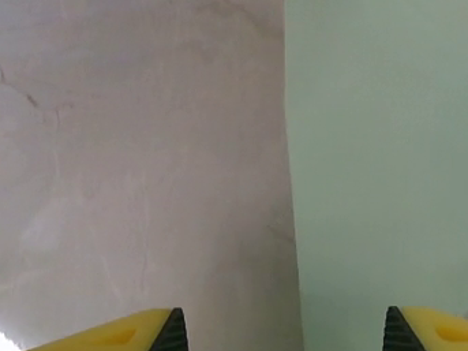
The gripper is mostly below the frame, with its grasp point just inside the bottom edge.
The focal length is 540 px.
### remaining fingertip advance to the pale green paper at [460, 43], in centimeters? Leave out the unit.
5.9

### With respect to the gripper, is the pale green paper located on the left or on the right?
right

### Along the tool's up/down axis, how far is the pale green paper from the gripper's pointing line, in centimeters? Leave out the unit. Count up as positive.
3.4

